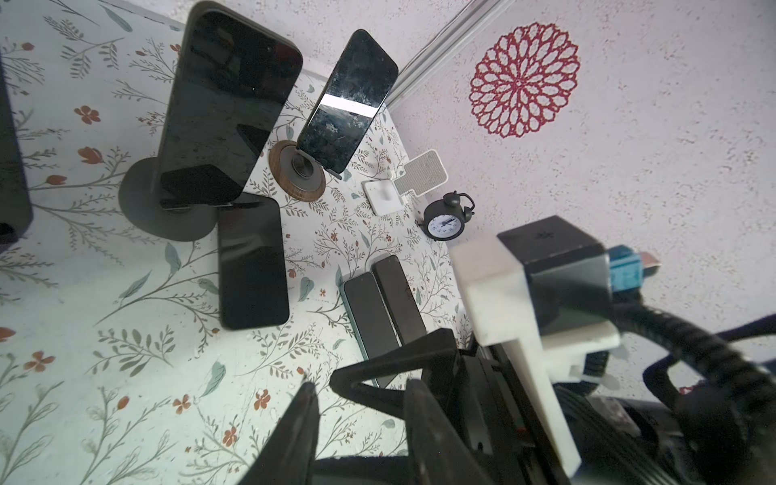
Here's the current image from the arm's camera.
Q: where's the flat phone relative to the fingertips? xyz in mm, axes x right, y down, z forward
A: (-125, -30, 210)
